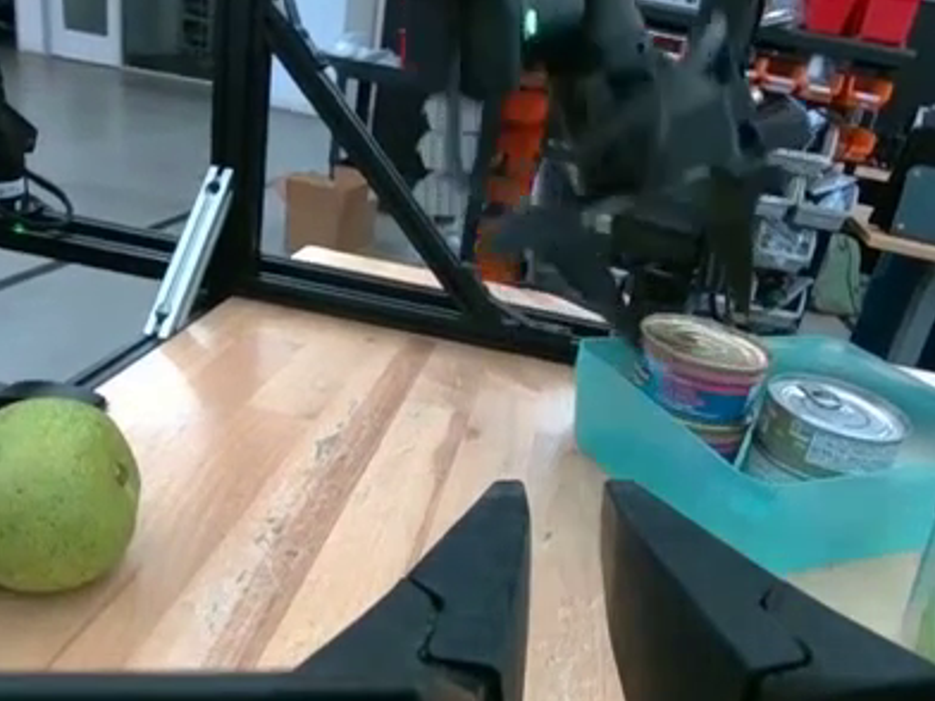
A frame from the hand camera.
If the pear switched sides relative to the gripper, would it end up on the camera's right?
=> yes
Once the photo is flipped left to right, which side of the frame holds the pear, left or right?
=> right
